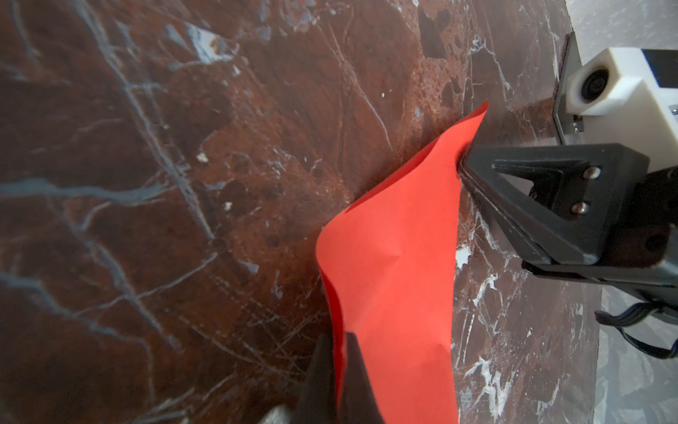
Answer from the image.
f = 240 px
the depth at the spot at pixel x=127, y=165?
0.063 m.

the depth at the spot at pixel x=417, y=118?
0.135 m.

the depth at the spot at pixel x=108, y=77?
0.061 m.

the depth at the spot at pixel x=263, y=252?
0.084 m.

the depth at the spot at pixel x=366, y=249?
0.107 m.

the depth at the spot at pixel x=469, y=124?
0.155 m.

